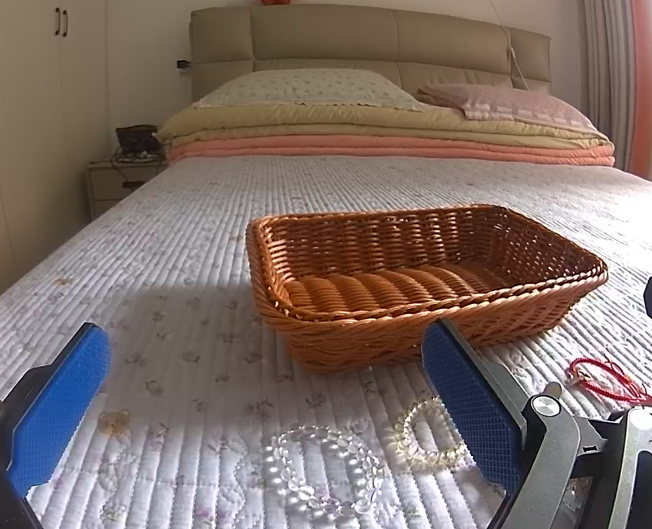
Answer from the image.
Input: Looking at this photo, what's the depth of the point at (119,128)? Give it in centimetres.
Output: 172.8 cm.
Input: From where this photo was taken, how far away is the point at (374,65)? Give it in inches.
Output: 62.4 in.
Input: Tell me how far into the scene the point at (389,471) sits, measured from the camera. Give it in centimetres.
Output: 18.6 cm.
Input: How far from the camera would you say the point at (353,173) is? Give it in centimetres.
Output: 89.2 cm.
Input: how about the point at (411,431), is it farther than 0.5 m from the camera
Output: No.
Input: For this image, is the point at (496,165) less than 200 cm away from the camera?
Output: Yes.
